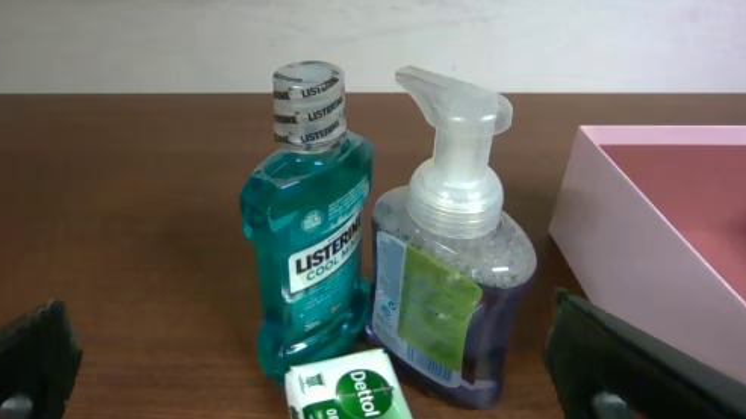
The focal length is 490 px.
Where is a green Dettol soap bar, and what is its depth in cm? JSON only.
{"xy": [342, 389], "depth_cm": 23.8}
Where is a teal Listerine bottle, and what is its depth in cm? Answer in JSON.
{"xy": [309, 185], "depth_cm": 21.4}
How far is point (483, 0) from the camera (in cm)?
56.3
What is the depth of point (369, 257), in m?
0.358
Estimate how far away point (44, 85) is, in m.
0.643
